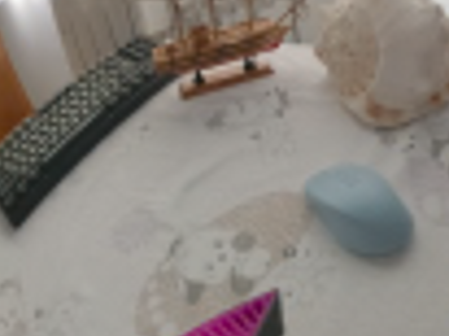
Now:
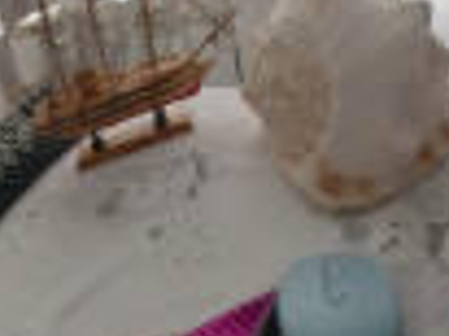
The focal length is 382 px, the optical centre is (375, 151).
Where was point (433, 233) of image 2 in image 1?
[436, 145]
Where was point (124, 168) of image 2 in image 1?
[222, 96]
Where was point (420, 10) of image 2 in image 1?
[435, 12]
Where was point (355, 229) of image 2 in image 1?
[388, 138]
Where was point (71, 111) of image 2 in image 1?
[187, 54]
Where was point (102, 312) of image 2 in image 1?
[218, 183]
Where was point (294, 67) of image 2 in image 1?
[356, 37]
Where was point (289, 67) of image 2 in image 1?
[353, 36]
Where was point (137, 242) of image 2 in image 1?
[242, 142]
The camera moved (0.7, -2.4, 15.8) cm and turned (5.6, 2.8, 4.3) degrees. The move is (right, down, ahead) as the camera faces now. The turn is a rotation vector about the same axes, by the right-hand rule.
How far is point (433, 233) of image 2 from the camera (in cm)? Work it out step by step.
Same point in image 1: (436, 145)
Lens distortion: small
Corrected for the turn = (436, 145) rotated by (-5.6, -2.8, -4.3) degrees = (418, 178)
Disparity in y = 178 - 233 = -55 px
Pixels from centre = 178 - 151 = 27 px
Depth = (focal length * move down - pixels from centre * move ahead) / disparity = (382 * (-2.4) - 27 * 15.8) / (-55) = (-916.8 - 426.6) / (-55) = -1343.4 / (-55) = 24.4 cm
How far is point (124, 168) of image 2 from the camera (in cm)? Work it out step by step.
Same point in image 1: (222, 96)
Lens distortion: too large to triangulate
Depth by eye ~ 28.9 cm
